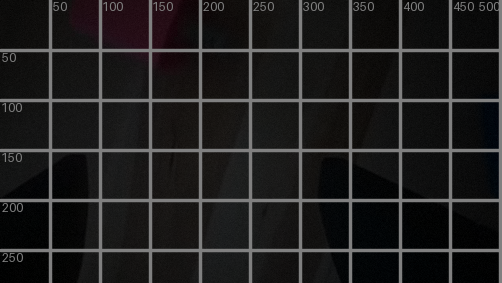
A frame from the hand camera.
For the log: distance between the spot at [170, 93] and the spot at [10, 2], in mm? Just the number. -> 86
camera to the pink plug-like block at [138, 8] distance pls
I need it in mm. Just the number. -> 172
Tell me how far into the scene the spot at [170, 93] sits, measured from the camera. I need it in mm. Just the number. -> 209
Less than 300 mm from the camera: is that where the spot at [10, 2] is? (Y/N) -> Y
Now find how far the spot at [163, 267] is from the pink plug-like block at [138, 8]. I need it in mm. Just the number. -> 110
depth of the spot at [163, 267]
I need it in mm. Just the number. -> 220
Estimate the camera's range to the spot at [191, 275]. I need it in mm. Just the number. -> 219
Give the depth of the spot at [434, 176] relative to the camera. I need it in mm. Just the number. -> 199
